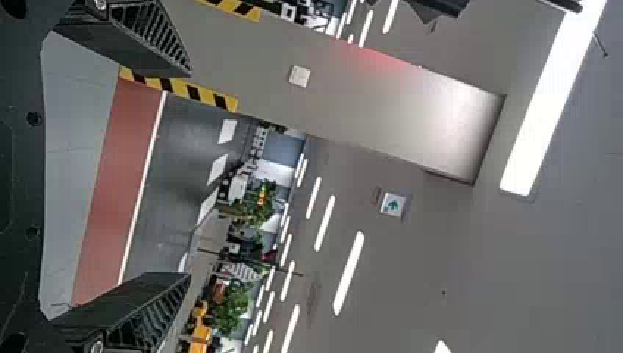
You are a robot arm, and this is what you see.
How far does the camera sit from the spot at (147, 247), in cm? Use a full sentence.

The depth of the spot at (147, 247) is 362.9 cm.

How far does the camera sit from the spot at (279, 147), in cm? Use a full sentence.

The depth of the spot at (279, 147) is 743.8 cm.

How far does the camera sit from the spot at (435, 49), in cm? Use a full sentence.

The depth of the spot at (435, 49) is 376.2 cm.

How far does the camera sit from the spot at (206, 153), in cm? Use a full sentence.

The depth of the spot at (206, 153) is 511.7 cm.

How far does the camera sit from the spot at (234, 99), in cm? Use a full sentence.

The depth of the spot at (234, 99) is 217.9 cm.

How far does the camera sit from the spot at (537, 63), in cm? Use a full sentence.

The depth of the spot at (537, 63) is 215.3 cm.

